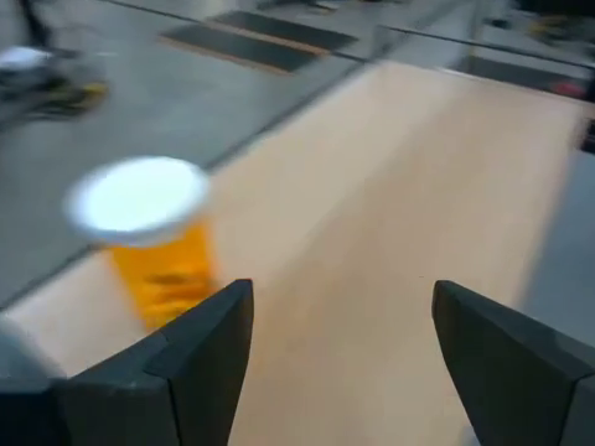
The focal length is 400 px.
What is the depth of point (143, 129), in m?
2.230
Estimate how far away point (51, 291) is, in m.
0.197
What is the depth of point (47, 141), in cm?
214.6
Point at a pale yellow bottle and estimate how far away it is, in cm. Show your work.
Pixel: (138, 202)
Edge pixels: (113, 260), (208, 193)
Size in the image = sqrt((208 - 113)**2 + (260 - 193)**2) = 116 px
Physical size ~ 4.1 cm
Distance from the camera = focal length * physical size / size in the image = 400 * 4.1 / 116 = 14.1 cm
